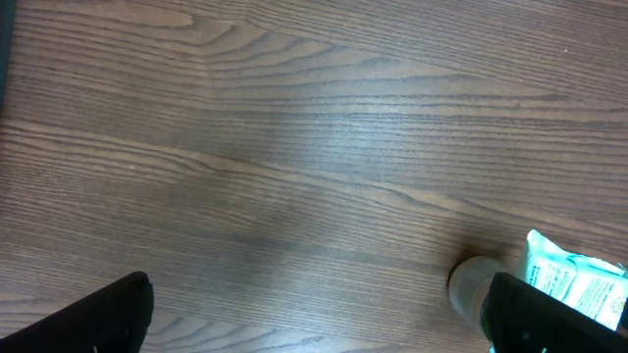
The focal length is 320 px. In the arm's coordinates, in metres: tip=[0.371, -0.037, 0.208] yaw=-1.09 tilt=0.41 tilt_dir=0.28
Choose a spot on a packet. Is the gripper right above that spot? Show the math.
Packet: at (590, 297)
Where the gripper would land: (295, 199)
Offset right in the image: about 0.283 m
Offset up in the image: about -0.093 m
Image right, in the arm's axes = (cos(yaw), sin(yaw)) = (cos(-1.09), sin(-1.09)) = (0.462, -0.887)
Image up, in the arm's axes = (-sin(yaw), cos(yaw)) = (0.887, 0.462)
Move = offset right * image right + offset up * image up = 0.283 * (0.462, -0.887) + (-0.093) * (0.887, 0.462) = (0.048, -0.294) m
Goal = tip + move = (0.371, -0.037) + (0.048, -0.294) = (0.419, -0.331) m
Distance to move = sqrt(0.048^2 + (-0.294)^2) = 0.298 m
Lined up (within 0.02 m)? 0.298 >= 0.02, so no
